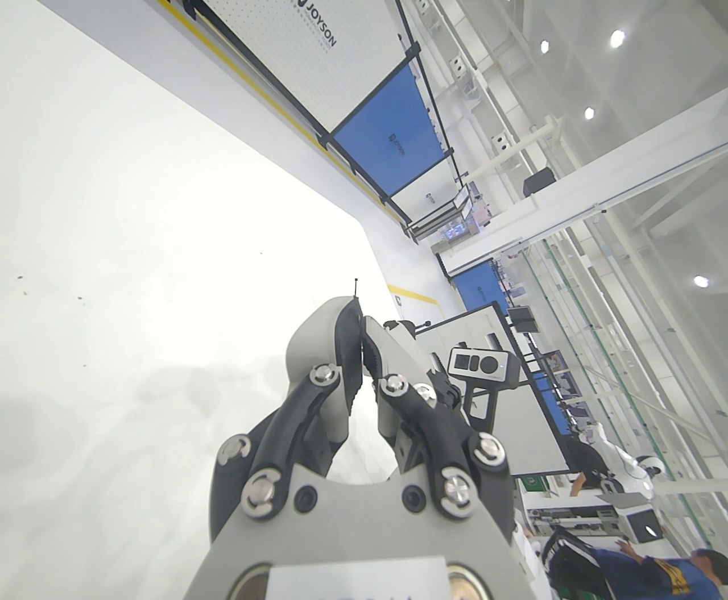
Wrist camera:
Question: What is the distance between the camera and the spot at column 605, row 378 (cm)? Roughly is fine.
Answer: 399

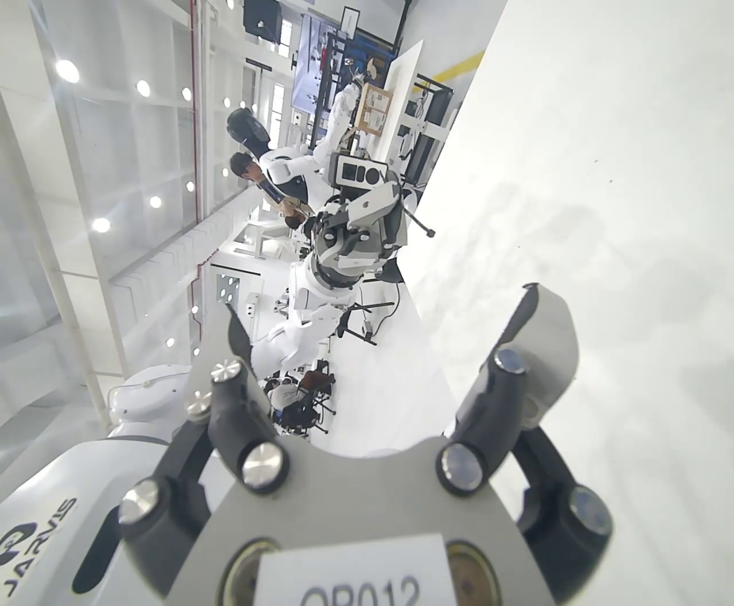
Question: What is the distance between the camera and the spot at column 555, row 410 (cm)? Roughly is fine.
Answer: 21

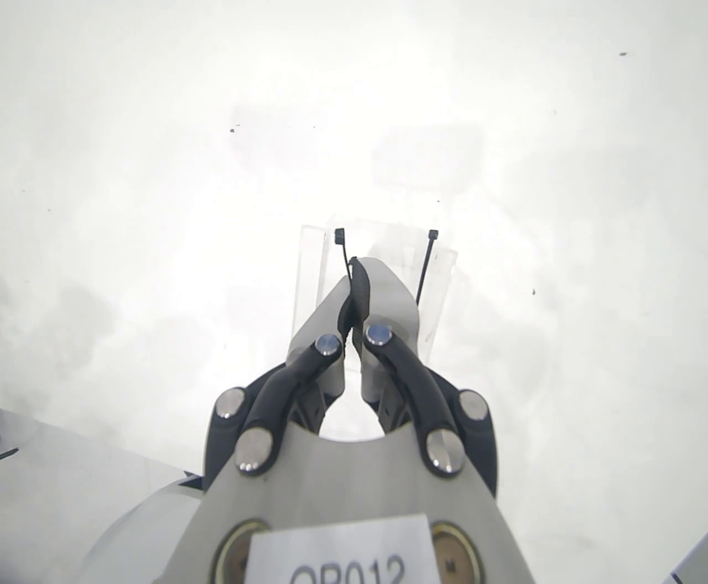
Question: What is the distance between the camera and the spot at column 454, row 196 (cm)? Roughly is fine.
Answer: 17

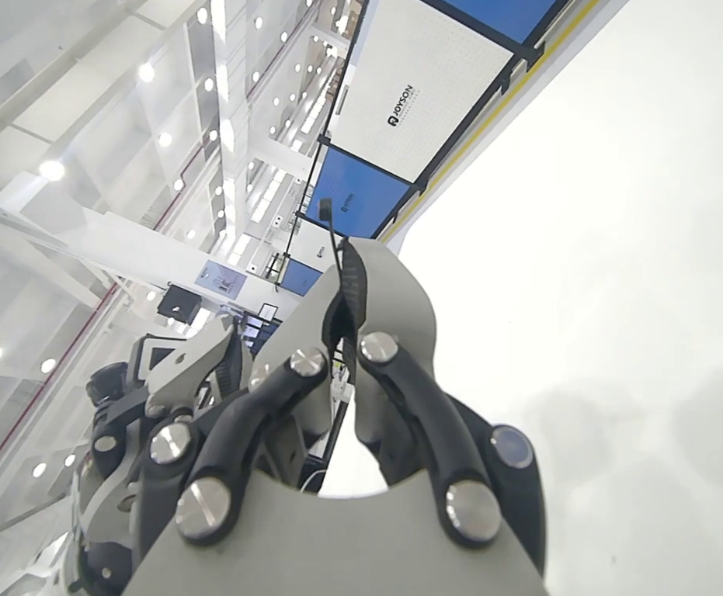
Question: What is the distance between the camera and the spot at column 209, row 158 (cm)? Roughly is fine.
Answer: 597

